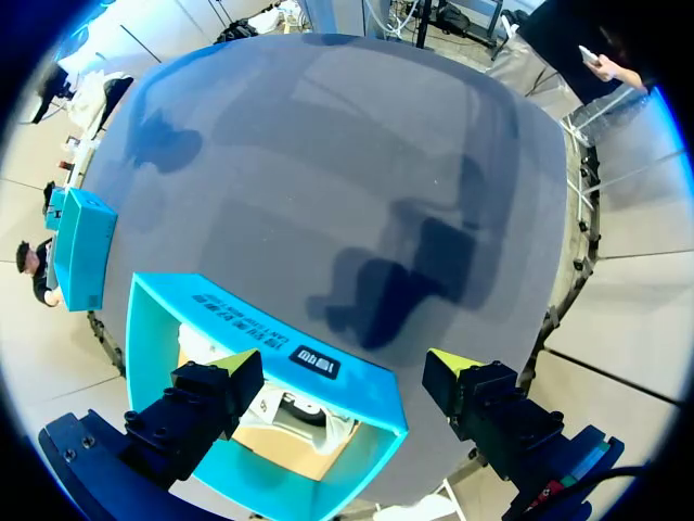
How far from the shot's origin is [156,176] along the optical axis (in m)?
0.374

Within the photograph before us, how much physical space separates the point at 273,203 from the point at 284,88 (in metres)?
0.262

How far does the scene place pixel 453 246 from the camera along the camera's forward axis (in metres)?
0.308

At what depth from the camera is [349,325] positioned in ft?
1.041

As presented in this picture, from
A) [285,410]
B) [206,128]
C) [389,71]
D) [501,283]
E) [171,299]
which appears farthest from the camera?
[206,128]

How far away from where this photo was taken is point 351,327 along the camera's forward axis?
317 mm

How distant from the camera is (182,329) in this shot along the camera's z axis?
0.276 metres

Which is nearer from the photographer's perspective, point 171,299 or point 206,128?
point 171,299

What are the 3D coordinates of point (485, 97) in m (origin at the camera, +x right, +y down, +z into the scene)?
(0.290, -0.349, 0.310)

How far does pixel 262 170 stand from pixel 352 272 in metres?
0.225

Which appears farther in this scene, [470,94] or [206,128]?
[206,128]

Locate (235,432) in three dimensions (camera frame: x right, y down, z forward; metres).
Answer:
(-0.211, 0.322, 0.319)

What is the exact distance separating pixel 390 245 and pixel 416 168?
129 mm

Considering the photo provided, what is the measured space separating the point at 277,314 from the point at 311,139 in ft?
0.937

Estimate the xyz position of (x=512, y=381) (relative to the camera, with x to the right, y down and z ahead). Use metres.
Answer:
(0.067, 0.047, 0.065)

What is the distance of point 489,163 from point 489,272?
0.188 meters

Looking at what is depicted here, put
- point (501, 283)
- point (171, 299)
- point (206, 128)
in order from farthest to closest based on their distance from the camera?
point (206, 128) > point (501, 283) > point (171, 299)

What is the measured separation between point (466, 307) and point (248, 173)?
1.348 feet

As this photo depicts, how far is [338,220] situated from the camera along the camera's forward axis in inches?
12.83

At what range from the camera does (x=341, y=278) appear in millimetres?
322

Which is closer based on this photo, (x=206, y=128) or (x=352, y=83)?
(x=352, y=83)

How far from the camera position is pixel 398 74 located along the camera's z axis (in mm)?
329

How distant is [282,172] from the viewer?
33.9 centimetres
